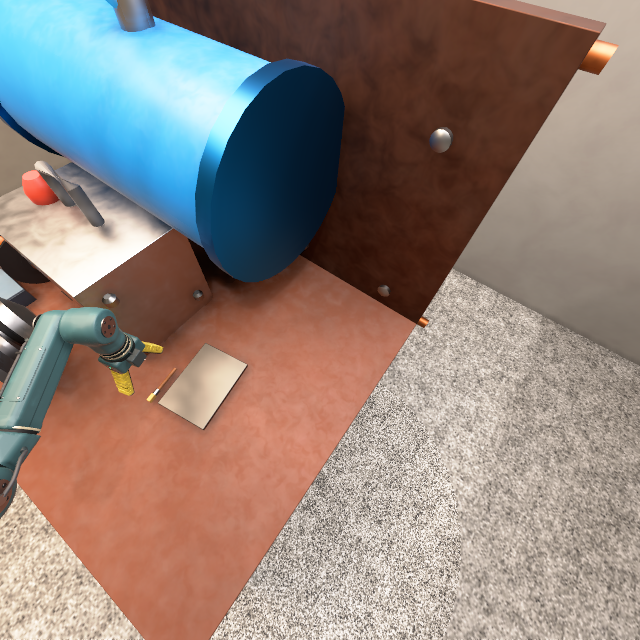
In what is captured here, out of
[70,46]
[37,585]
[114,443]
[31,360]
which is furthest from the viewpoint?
[37,585]

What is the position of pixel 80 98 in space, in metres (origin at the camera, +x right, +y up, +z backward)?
(-0.506, 0.468, -0.651)

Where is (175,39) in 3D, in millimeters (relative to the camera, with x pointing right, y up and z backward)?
(-288, 560, -616)

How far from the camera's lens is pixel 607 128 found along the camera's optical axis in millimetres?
1286

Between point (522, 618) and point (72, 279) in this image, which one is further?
point (522, 618)

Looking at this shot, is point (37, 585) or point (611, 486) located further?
point (611, 486)

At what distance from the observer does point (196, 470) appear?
2.665ft

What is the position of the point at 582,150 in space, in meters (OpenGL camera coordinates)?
(1.174, 0.758, -1.380)

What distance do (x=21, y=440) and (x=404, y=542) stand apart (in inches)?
58.66

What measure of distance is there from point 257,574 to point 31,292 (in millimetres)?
1411

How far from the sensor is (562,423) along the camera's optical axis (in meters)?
1.707

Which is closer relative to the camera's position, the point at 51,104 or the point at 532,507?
the point at 51,104

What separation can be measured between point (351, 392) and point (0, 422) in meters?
0.754

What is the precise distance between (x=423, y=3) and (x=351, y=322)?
2.537 feet

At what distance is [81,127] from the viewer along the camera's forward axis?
26.88 inches

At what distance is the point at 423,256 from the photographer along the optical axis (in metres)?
0.891

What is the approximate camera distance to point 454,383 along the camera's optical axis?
1.798 m

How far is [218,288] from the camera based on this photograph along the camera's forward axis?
1.115 m

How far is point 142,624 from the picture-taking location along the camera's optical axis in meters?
0.658

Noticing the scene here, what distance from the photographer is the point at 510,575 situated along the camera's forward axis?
135.3cm

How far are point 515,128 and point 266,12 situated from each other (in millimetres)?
590

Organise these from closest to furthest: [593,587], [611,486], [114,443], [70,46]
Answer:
1. [70,46]
2. [114,443]
3. [593,587]
4. [611,486]

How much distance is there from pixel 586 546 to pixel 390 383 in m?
1.122
